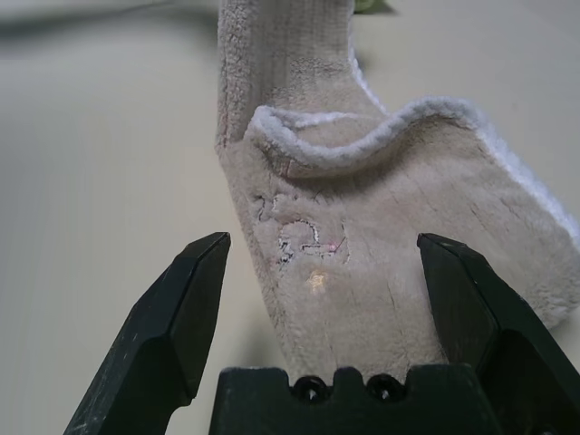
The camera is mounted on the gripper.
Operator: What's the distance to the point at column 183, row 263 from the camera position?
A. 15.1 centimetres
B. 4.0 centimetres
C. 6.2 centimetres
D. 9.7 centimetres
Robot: D.
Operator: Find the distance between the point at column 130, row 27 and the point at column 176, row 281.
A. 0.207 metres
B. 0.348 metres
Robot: B.
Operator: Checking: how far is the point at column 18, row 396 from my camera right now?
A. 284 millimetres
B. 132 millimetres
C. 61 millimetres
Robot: B.
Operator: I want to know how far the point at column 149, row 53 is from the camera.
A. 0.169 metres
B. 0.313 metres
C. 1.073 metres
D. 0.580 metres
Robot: B.
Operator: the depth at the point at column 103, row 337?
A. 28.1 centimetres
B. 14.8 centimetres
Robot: B.
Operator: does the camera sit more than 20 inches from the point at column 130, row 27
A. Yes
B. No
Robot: B.
